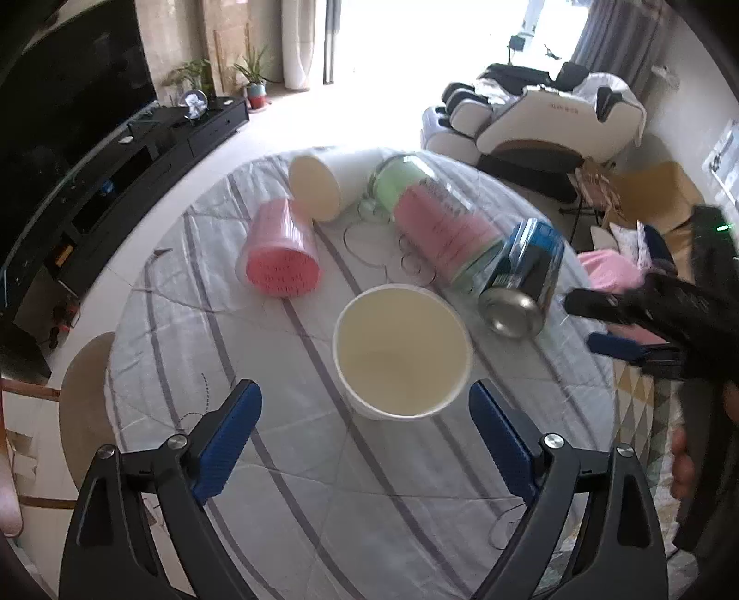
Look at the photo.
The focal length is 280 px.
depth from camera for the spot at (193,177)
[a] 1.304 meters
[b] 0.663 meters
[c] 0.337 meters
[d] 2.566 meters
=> [a]
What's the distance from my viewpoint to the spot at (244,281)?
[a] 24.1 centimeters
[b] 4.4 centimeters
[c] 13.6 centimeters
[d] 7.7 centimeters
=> [a]
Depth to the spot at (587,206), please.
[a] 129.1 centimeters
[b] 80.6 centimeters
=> [a]
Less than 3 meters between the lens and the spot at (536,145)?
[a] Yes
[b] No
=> [a]
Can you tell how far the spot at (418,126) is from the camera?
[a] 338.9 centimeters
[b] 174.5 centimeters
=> [b]
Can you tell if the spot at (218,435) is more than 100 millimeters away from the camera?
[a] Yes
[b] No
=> [b]
